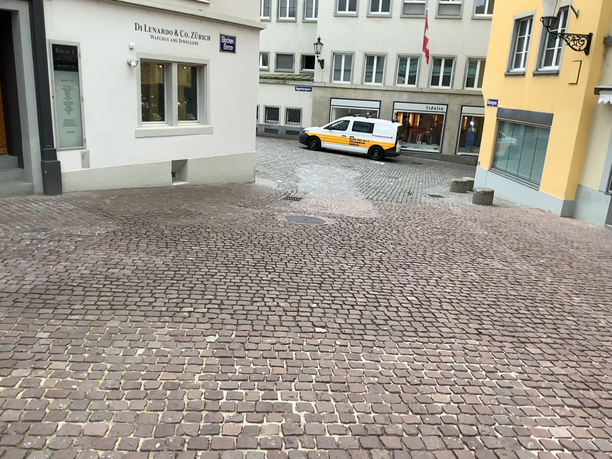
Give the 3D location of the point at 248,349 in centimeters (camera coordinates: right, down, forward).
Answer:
(-36, 81, 346)

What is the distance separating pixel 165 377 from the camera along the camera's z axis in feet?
9.78

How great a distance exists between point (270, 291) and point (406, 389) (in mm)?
1913

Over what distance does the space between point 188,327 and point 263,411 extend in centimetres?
121

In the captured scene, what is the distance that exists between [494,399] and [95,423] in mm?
2245

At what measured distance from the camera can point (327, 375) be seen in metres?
3.17

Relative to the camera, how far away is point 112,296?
13.8 ft

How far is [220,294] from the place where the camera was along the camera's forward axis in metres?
4.51

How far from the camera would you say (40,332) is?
344cm

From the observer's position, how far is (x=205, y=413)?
265cm

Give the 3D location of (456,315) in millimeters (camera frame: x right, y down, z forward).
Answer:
(1394, 769, 4547)

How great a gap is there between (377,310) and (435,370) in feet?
3.73

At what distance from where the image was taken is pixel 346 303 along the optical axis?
15.0 ft

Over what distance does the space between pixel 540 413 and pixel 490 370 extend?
1.71 ft

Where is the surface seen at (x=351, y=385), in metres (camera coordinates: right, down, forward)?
(0.31, 0.94, 3.08)

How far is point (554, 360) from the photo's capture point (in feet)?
12.2

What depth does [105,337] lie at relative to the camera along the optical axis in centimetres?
344
